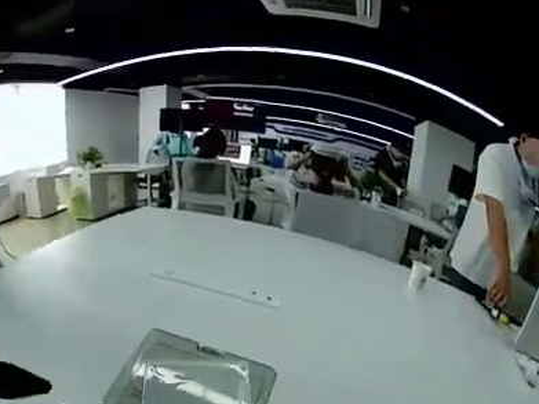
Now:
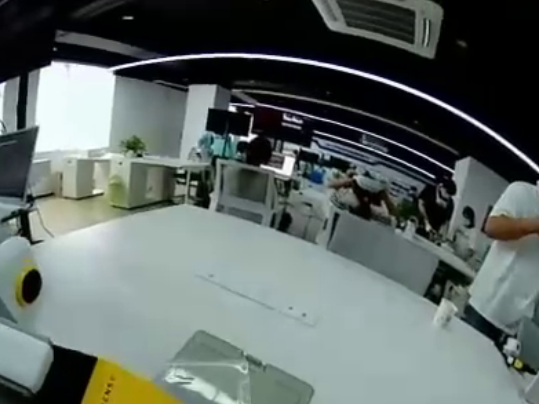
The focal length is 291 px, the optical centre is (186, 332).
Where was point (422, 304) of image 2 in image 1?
[396, 270]
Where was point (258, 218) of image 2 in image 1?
[220, 210]
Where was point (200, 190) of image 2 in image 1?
[163, 192]
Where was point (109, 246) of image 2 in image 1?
[68, 259]
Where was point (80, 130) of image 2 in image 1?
[37, 148]
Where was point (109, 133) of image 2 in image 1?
[66, 147]
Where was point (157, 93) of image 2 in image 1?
[109, 100]
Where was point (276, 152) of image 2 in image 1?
[231, 142]
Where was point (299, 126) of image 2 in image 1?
[251, 113]
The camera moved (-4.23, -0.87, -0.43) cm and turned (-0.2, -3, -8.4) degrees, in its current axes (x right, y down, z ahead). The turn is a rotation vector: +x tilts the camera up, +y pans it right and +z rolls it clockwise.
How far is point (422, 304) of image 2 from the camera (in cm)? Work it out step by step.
Same point in image 1: (396, 270)
Lens distortion: too large to triangulate
Estimated depth ≈ 78.3 cm
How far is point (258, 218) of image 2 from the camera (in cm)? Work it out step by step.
Same point in image 1: (220, 210)
Lens distortion: too large to triangulate
Estimated depth ≈ 200.0 cm
